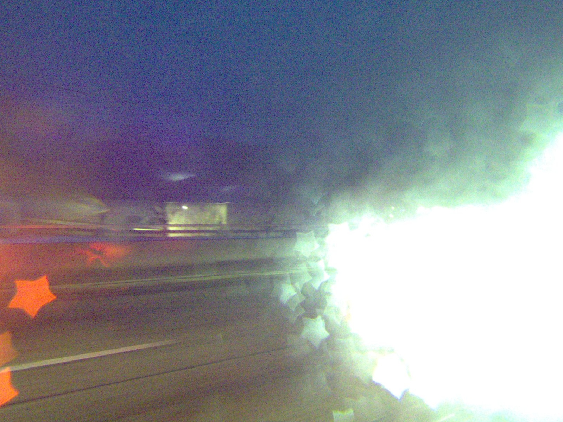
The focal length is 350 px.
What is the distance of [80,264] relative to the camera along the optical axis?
650cm

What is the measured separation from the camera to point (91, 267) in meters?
6.61

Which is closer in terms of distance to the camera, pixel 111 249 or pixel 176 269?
pixel 111 249

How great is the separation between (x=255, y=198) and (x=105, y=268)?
117ft

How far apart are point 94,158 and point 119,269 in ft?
112

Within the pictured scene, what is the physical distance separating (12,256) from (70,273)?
0.93 meters

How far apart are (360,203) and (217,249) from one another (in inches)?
1532

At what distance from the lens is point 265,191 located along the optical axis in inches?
1687

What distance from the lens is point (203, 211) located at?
52135 millimetres

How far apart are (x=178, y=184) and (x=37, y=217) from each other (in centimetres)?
3245

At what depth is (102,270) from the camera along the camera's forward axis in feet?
21.9

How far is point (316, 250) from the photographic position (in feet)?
30.8

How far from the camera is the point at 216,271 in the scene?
25.6 feet

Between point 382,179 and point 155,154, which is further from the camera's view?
point 382,179

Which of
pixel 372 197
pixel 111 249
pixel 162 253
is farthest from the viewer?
pixel 372 197

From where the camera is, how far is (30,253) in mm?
6115

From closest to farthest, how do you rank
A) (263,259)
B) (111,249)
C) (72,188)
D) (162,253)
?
(111,249) → (162,253) → (263,259) → (72,188)

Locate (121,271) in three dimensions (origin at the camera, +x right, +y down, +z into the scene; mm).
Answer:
(-3140, 1146, 6765)

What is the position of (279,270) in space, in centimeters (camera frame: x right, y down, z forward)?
(-6, 140, 850)

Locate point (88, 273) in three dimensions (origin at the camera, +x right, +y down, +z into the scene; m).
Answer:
(-3.66, 1.15, 6.53)

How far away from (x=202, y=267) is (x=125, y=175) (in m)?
31.4

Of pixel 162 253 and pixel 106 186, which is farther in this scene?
pixel 106 186

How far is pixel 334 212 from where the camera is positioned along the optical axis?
1835 inches
